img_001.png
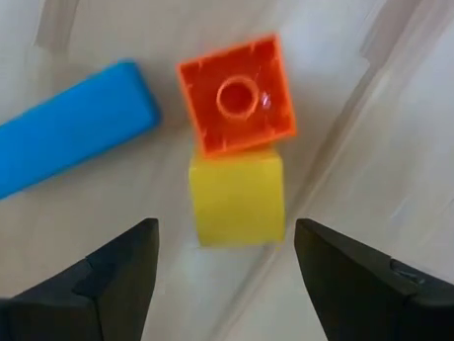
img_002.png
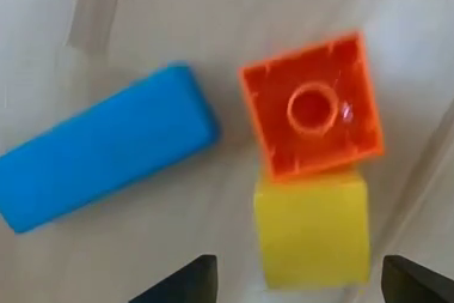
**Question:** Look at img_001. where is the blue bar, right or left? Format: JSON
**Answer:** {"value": "left"}

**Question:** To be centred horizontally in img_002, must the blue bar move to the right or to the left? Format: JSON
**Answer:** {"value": "right"}

